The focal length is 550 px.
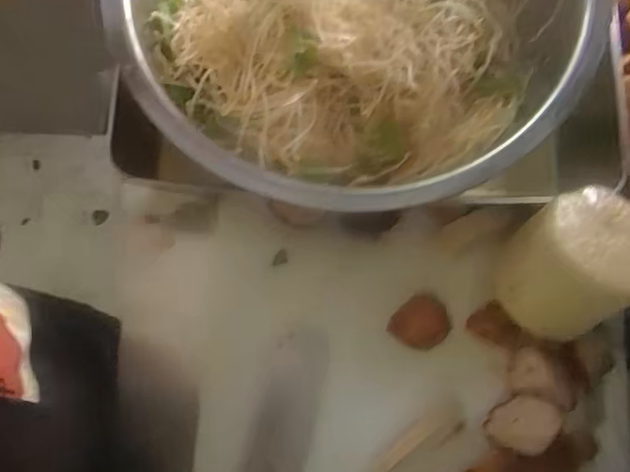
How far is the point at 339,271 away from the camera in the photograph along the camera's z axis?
0.467 metres

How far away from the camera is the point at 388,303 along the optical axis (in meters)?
0.461

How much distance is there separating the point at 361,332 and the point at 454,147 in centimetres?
16.5

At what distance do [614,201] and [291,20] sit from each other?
0.273 metres

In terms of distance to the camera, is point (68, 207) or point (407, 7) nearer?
point (407, 7)

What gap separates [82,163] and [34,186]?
12.2 cm

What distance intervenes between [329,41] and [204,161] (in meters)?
0.133

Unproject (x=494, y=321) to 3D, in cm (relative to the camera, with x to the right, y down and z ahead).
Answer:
(14.4, 6.9, 44.5)

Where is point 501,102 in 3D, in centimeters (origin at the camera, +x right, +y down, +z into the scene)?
(14.7, -10.5, 44.4)

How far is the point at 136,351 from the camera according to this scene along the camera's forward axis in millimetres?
615

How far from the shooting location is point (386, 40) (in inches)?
16.76

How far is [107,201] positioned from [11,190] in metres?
0.199

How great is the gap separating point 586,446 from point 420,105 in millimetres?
298

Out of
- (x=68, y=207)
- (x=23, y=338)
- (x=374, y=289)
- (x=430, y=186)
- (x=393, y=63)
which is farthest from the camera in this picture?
(x=68, y=207)

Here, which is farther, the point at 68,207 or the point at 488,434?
the point at 68,207

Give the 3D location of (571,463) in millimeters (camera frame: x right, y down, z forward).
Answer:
(200, 177, 427)

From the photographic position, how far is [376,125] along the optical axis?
0.439m

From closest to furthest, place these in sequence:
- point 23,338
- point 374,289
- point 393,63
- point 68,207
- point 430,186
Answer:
point 23,338 → point 430,186 → point 393,63 → point 374,289 → point 68,207

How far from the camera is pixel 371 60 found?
42.3cm

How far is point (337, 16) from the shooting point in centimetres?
43.0

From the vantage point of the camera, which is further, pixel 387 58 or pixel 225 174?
pixel 387 58

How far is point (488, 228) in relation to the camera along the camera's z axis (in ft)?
1.516

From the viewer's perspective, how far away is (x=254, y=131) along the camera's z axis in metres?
0.435
